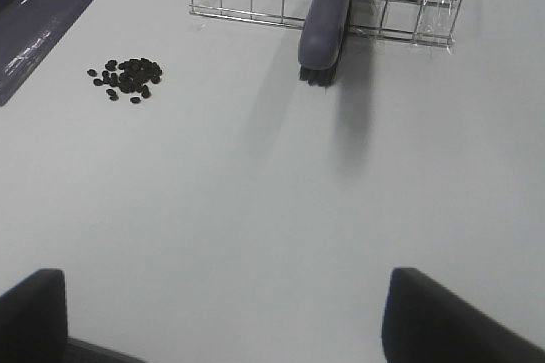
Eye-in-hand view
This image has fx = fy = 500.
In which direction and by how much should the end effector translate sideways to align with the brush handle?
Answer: Right 73 mm.
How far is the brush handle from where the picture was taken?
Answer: 346 mm.
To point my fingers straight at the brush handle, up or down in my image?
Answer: Up.
